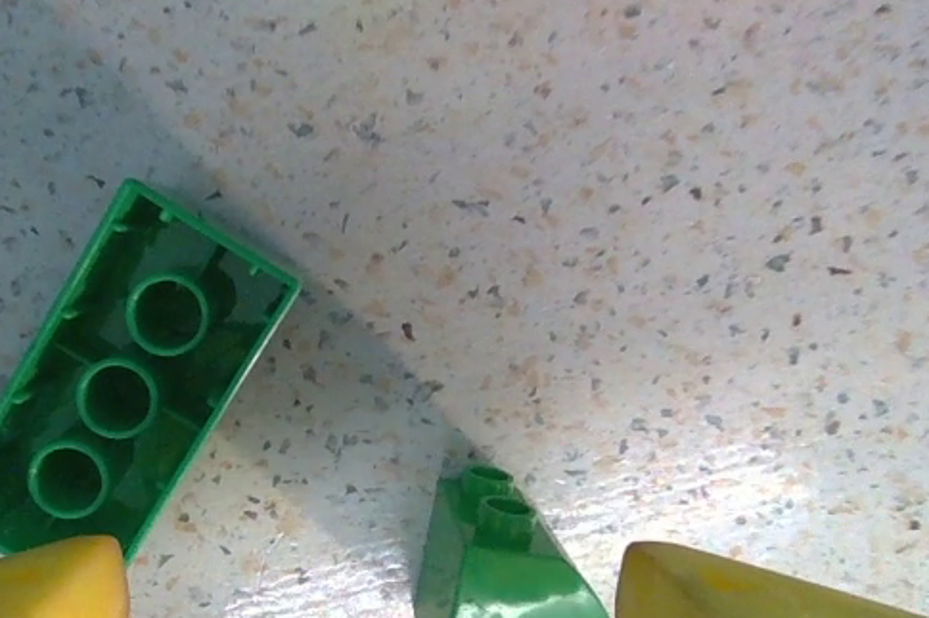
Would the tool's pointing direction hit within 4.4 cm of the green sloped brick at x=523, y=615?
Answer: yes
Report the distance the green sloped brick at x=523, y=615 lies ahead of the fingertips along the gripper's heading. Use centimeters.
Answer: 1.3 cm
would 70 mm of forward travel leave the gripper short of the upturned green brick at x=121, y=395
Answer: no
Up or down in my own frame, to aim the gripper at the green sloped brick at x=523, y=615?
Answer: down
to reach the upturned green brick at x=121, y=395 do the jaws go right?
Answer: no
